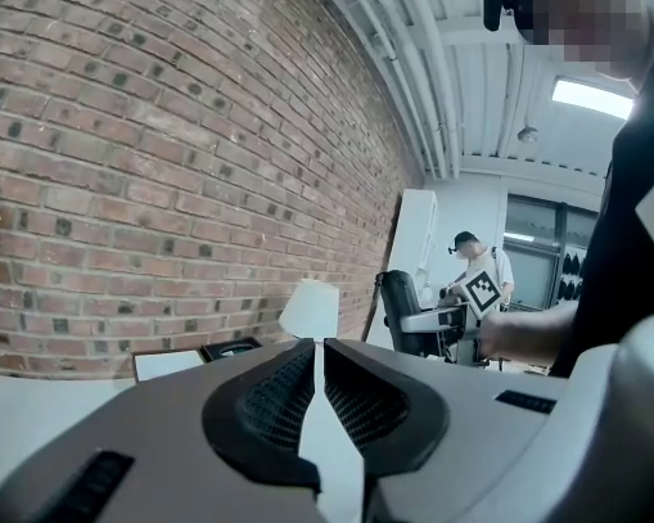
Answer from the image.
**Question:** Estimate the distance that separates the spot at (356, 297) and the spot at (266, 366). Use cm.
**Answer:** About 139.5 cm.

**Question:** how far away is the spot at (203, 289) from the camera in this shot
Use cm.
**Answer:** About 52.6 cm.

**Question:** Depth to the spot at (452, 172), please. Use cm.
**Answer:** About 208.7 cm.

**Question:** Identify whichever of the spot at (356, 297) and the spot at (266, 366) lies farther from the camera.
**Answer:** The spot at (356, 297).

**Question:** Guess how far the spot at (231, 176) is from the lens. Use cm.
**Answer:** About 50.5 cm.

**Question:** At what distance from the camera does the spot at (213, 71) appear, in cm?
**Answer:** About 34.1 cm.

